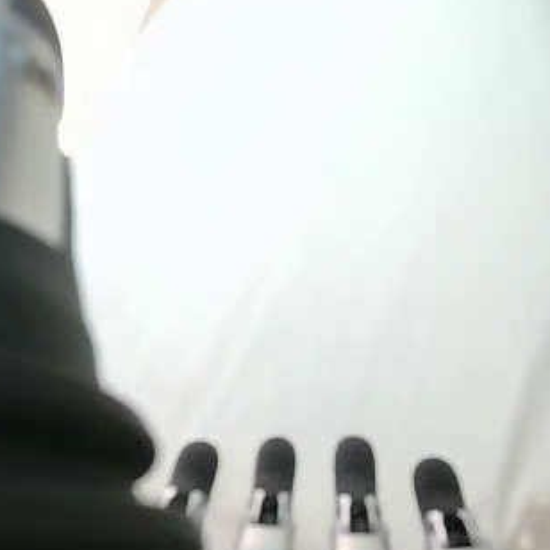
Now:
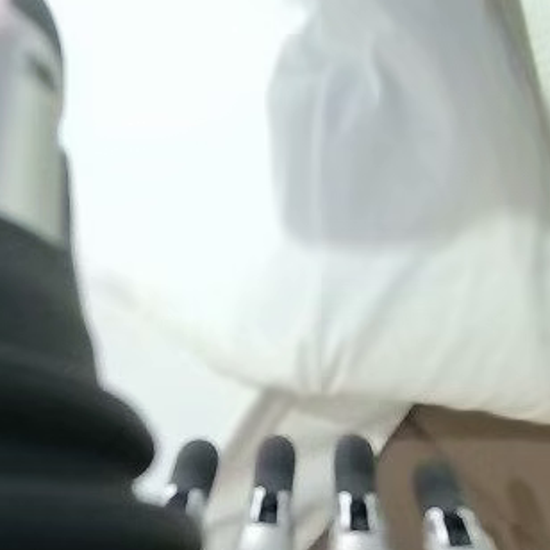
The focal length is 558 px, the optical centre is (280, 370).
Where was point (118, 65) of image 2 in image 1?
[198, 306]
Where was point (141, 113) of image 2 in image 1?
[234, 343]
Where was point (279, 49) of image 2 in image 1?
[373, 265]
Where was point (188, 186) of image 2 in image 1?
[303, 402]
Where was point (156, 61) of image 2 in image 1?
[239, 297]
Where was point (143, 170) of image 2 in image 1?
[247, 394]
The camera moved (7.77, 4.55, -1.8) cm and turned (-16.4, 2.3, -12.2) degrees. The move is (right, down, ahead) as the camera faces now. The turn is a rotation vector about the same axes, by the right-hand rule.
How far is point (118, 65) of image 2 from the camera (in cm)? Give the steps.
In image 1: (198, 306)
Lens distortion: too large to triangulate
Depth by eye: about 52.5 cm
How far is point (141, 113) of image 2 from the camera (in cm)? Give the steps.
In image 1: (234, 343)
Lens distortion: too large to triangulate
Depth by eye: about 48.2 cm
